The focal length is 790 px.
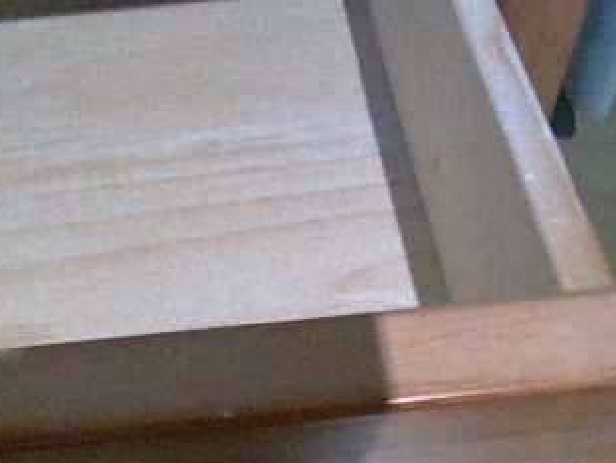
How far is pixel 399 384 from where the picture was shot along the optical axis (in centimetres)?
9.7

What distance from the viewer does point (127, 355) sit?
0.320 ft

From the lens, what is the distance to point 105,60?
0.939ft

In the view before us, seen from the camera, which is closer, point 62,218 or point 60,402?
point 60,402

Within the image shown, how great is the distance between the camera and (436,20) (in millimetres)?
216

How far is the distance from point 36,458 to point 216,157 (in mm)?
173

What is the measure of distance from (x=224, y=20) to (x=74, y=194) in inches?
3.67

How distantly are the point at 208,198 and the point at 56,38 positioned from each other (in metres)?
0.098

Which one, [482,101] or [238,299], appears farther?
[238,299]

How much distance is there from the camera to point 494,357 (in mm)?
100

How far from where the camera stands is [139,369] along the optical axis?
0.096 metres

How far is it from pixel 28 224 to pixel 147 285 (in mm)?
46

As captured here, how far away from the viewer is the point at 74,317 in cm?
22.2

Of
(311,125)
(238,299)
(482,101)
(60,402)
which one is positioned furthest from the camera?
(311,125)

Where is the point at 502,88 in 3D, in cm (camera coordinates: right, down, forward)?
(4.2, -3.1, 18.2)

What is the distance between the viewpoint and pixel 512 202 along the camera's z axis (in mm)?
170

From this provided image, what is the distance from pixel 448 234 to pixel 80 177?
0.118 metres

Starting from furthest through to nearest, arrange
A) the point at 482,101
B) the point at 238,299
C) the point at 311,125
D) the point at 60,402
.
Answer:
the point at 311,125
the point at 238,299
the point at 482,101
the point at 60,402

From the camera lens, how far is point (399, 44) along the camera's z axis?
26.1 centimetres

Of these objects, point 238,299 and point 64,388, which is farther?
point 238,299

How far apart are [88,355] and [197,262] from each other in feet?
0.448

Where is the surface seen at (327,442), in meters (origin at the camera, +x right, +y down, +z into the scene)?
(0.003, 0.027, 0.101)

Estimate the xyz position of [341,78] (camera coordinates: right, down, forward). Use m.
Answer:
(0.011, -0.052, 0.281)
